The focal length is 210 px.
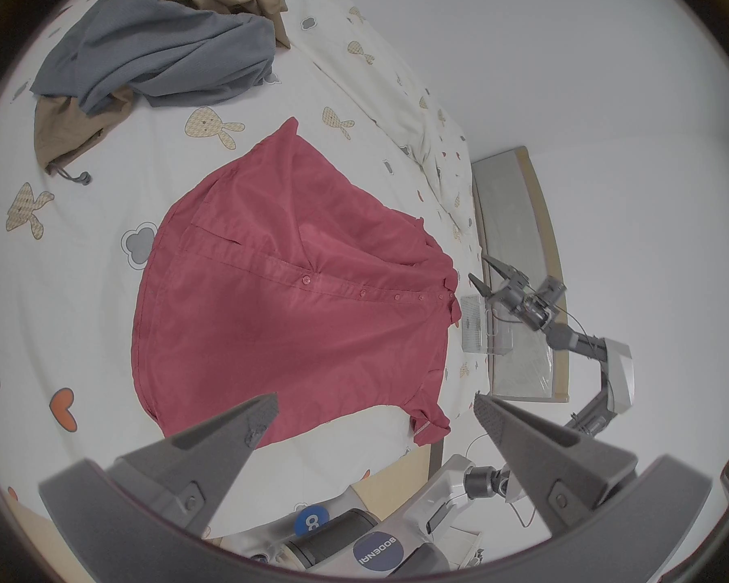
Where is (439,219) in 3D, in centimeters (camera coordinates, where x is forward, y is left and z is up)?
(67.6, -25.6, 24.8)

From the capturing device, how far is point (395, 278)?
15.06 inches

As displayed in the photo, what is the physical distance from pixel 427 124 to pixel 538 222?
33.31 inches

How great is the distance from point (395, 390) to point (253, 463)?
272 mm

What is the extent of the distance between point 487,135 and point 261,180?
1.393 m

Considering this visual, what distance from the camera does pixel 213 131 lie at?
20.1cm

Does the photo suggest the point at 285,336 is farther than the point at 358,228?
No

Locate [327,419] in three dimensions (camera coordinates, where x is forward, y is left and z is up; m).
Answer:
(0.275, 0.054, -0.186)

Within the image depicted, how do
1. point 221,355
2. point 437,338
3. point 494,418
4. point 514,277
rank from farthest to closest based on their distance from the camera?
point 437,338, point 514,277, point 221,355, point 494,418

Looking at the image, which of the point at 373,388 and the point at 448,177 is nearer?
the point at 373,388

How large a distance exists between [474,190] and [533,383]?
3.866 feet

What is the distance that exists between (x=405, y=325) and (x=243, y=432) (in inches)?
14.33

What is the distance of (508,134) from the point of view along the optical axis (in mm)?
917

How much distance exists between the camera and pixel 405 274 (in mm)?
392

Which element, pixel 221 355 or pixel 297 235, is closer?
pixel 221 355

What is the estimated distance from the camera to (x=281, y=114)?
27.8 cm

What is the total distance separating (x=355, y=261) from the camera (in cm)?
32.2

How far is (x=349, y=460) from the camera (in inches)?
11.73

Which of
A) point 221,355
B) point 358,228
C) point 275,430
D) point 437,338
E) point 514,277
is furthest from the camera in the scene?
point 437,338

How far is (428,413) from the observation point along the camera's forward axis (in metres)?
0.396

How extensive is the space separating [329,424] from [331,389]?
5.9cm

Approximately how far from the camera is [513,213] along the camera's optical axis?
0.989 meters

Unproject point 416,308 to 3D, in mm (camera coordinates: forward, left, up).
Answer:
(459, -114, -38)
